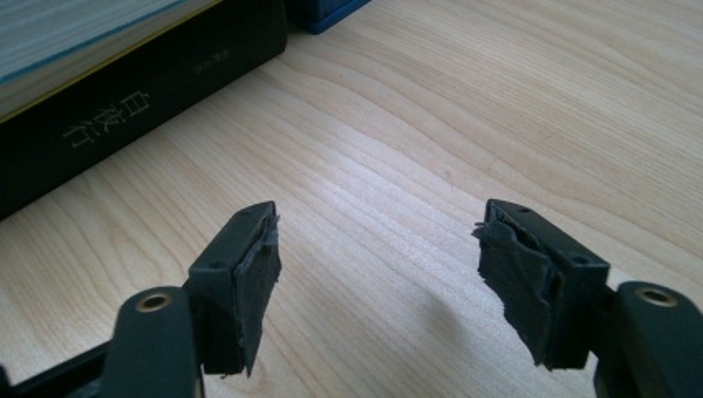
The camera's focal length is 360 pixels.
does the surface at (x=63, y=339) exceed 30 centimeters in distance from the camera Nope
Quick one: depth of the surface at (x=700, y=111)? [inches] Approximately 6.6 inches.
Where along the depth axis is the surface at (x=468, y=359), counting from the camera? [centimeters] 11.2 centimeters from the camera.
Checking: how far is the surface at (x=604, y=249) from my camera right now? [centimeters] Somewhere near 13.1 centimeters.
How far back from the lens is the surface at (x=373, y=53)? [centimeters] I'd say 19.0 centimeters.
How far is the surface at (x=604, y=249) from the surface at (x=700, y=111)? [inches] About 3.9 inches.
